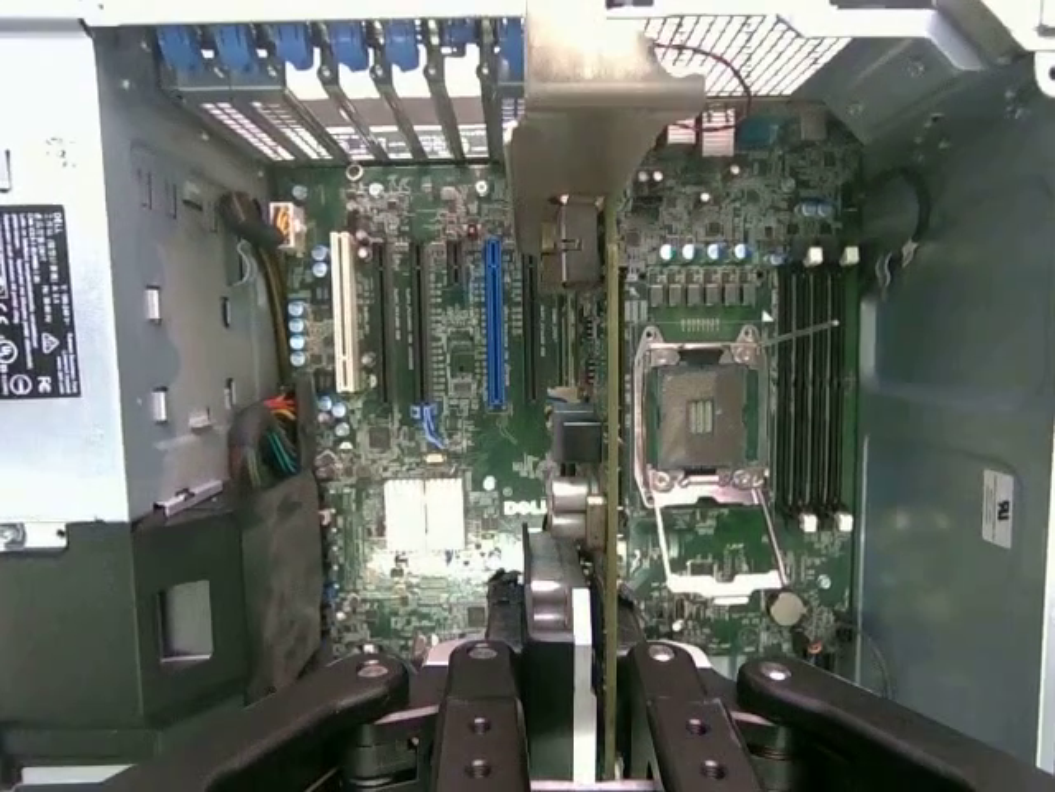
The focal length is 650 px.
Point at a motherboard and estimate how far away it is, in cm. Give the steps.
Position in the image: (434, 345)
Opposite edges: (318, 426), (855, 377)
Size in the image = sqrt((855 - 318)^2 + (426 - 377)^2) = 539 px
Real size: about 30.5 cm
Distance = focal length * real size / size in the image = 650 * 30.5 / 539 = 36.8 cm
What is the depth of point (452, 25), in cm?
23.6
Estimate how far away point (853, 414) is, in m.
0.370
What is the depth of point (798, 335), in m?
0.363
